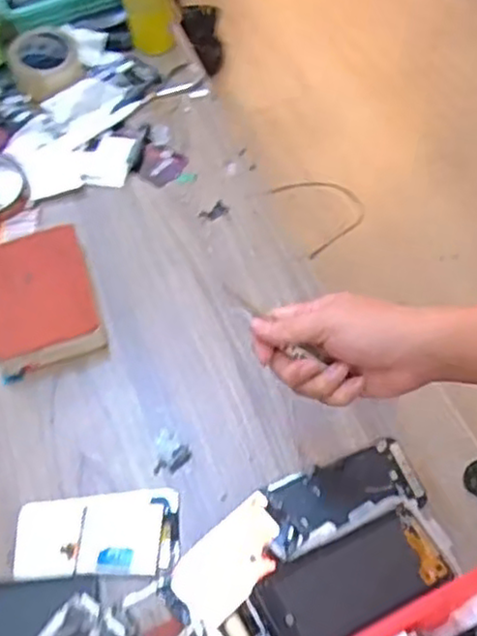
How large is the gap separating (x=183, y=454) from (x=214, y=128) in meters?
0.482

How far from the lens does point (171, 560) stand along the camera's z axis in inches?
25.93

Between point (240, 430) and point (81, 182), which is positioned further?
point (81, 182)

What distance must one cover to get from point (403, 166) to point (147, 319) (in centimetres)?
131.0

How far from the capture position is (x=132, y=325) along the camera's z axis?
2.656 ft

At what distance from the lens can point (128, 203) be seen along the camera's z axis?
921 mm

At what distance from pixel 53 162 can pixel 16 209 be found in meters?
0.090

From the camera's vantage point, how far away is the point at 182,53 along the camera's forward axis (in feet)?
3.480

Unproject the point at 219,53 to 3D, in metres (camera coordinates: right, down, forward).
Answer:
(-0.061, -0.839, 2.243)

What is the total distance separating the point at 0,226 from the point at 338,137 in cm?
123.6

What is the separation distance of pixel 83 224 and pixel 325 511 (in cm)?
46.8

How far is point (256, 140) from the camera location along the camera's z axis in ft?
6.276

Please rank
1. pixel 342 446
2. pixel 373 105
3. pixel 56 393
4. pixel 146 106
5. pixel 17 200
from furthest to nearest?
1. pixel 373 105
2. pixel 146 106
3. pixel 17 200
4. pixel 56 393
5. pixel 342 446

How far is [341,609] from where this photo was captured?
0.561 m

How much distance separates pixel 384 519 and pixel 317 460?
100 mm

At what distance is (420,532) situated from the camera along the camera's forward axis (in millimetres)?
612

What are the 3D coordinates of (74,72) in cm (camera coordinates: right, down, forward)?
(-23.7, -35.4, 102.1)

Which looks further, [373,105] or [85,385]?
[373,105]

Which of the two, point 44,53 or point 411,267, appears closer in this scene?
point 44,53

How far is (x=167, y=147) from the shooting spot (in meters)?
0.961

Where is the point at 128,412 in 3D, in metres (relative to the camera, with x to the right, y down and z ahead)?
(-0.117, 0.100, 0.752)

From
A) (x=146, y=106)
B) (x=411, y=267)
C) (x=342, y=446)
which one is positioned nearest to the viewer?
(x=342, y=446)

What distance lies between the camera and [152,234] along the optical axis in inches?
34.91
